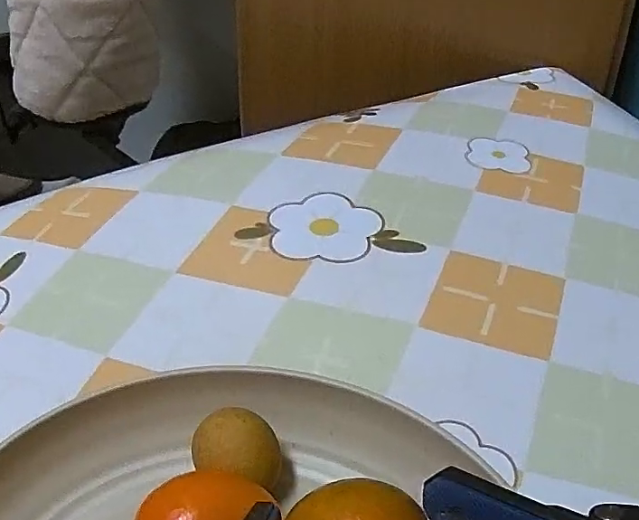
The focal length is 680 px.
Estimate the distance that separates the table at x=552, y=293 and the cream plate at x=281, y=388. Measure in meters. Round it. 0.14
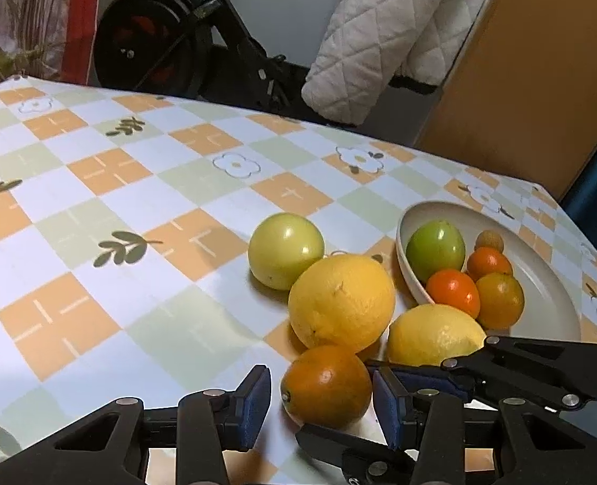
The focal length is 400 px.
Estimate the distance that separates the green fruit at x=285, y=250 and the checked tablecloth at x=65, y=242. Measure in meters. Round it. 0.14
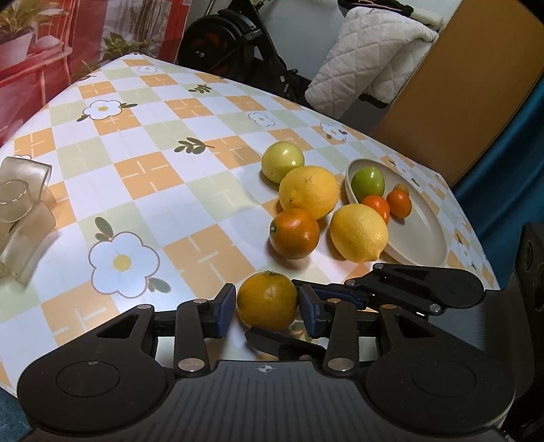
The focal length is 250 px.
Estimate the distance that separates the point at x=262, y=13 and the checked floral tablecloth at x=143, y=170. Measure in meters. Round it. 1.38
